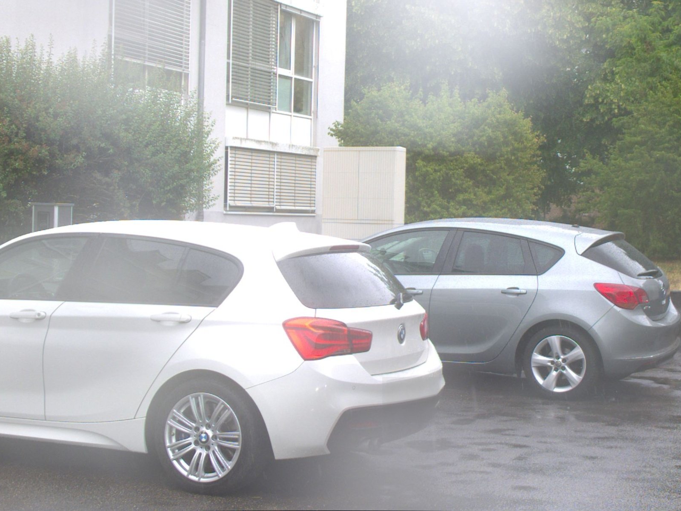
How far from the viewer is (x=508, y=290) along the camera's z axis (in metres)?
12.4

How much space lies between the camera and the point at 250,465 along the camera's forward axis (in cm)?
763

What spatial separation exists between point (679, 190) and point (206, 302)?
18.9 m

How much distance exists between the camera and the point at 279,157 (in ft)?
99.0

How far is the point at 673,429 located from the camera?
1113cm

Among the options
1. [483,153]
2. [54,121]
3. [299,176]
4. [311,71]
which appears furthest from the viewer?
[311,71]

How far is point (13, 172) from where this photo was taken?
593 inches

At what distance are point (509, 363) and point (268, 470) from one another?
5.09 m

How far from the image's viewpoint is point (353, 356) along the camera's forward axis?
24.7ft

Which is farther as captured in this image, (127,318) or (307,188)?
(307,188)

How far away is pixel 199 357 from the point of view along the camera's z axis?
25.2 ft

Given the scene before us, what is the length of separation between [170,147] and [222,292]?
8.41m

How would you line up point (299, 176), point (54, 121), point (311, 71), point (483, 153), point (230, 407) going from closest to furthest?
point (230, 407) → point (54, 121) → point (483, 153) → point (299, 176) → point (311, 71)

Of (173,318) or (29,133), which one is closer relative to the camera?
(173,318)

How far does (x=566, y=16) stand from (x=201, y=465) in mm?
34403

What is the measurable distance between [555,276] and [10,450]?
5.32 meters

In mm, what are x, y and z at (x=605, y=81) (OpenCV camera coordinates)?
(7581, -4932, 41890)

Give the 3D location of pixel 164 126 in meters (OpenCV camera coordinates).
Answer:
(-1.97, -1.44, 16.30)

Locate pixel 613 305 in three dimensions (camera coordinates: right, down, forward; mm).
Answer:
(2243, 411, 12020)

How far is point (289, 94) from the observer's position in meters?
30.4

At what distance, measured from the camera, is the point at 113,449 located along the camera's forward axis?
316 inches

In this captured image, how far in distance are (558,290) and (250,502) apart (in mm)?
5238
